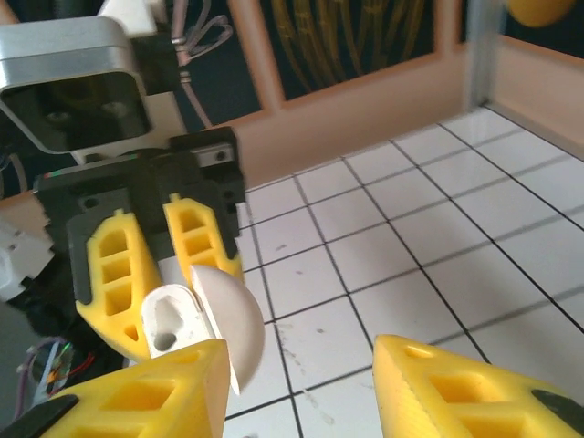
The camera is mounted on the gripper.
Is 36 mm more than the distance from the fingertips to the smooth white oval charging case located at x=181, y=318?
no
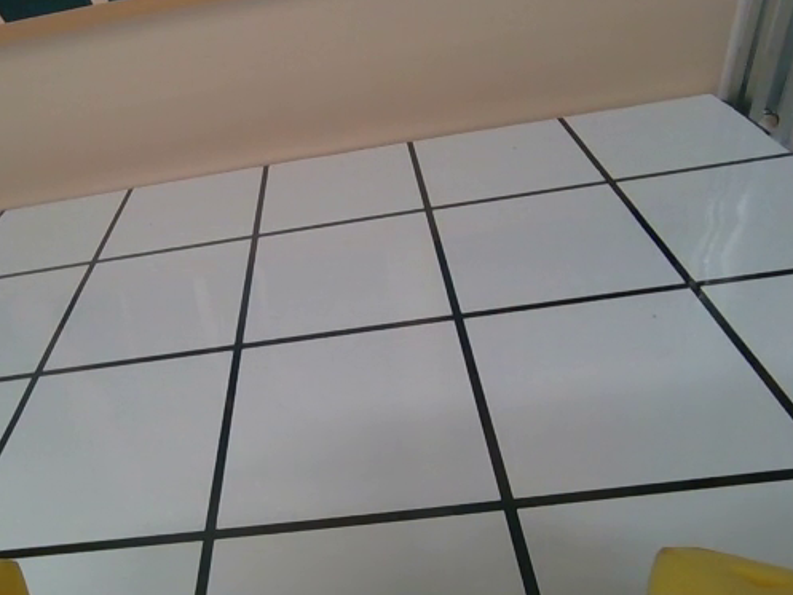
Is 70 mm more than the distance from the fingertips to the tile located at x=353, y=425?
no
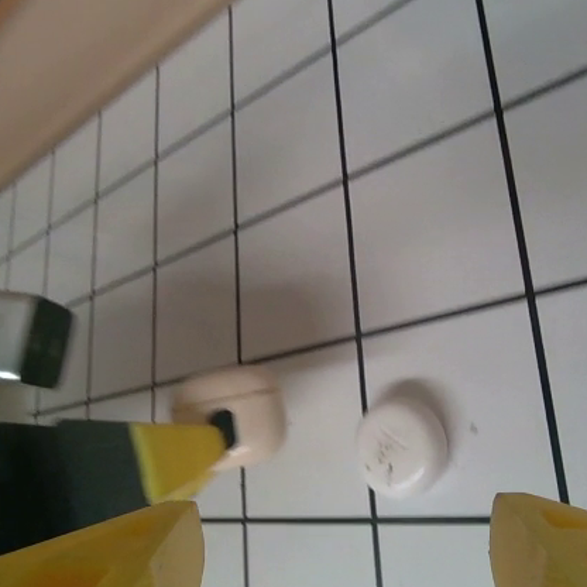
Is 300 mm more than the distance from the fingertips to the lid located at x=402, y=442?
yes
